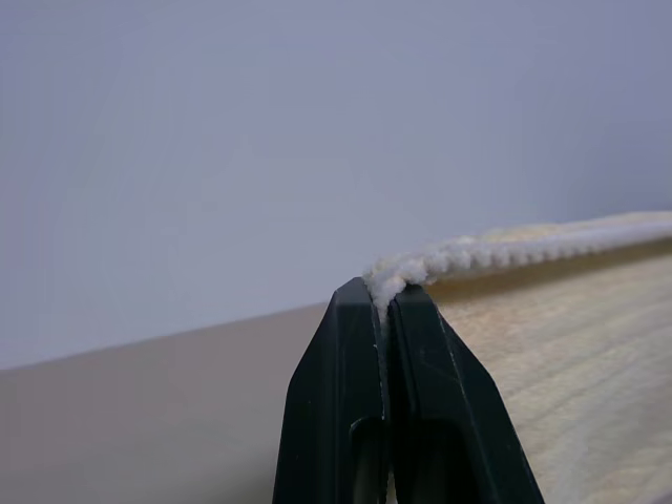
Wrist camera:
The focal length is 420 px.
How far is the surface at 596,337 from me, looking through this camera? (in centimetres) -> Roughly 12.9 cm.
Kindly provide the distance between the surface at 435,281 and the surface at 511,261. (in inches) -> That's roughly 0.8 in.
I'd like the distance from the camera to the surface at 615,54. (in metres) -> 0.815 m.
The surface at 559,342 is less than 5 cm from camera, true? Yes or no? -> No
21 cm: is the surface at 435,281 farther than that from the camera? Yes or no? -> No
